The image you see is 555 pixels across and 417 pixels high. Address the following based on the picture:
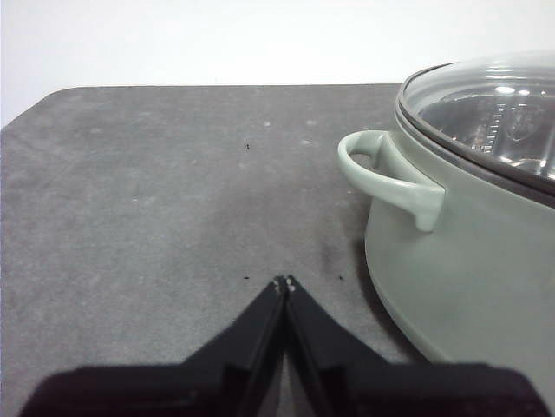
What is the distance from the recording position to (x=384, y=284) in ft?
0.817

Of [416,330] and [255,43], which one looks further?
[255,43]

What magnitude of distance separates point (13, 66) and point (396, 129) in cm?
76.0

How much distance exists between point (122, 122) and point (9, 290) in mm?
351

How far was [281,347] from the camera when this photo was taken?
11.6 cm

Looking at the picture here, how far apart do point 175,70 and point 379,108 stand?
38.0cm

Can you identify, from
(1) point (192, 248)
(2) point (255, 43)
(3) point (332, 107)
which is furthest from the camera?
(2) point (255, 43)

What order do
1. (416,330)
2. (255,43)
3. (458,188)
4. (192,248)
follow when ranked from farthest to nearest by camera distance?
1. (255,43)
2. (192,248)
3. (416,330)
4. (458,188)

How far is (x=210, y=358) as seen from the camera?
0.080 meters

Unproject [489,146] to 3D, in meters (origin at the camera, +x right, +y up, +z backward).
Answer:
(0.167, 0.051, -0.323)

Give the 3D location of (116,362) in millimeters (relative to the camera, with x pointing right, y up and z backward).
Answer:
(-104, -95, -246)

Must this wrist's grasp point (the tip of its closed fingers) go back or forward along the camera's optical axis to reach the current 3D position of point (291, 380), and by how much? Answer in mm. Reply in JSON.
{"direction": "back", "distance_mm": 19}

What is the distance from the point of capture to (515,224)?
0.159 meters

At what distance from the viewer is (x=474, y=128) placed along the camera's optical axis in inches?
12.33

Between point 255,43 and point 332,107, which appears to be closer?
point 332,107

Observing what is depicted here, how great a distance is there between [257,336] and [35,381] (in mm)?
216

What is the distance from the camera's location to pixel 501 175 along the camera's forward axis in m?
0.159

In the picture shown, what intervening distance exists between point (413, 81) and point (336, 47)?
0.519m

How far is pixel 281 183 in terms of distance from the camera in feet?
1.432

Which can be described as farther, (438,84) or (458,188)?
(438,84)

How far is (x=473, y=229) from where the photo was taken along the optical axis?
0.174m

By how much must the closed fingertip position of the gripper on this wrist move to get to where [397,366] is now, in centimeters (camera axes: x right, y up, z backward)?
(1.7, 0.4, 7.5)

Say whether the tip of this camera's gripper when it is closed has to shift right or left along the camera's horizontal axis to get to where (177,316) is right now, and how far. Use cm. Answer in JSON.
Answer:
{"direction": "left", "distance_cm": 7.5}

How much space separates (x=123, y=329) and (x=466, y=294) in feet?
0.704

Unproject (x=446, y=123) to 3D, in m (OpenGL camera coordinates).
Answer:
(0.121, 0.064, -0.296)

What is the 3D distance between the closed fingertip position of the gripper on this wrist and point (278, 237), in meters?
0.221

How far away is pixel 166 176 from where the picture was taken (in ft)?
1.466
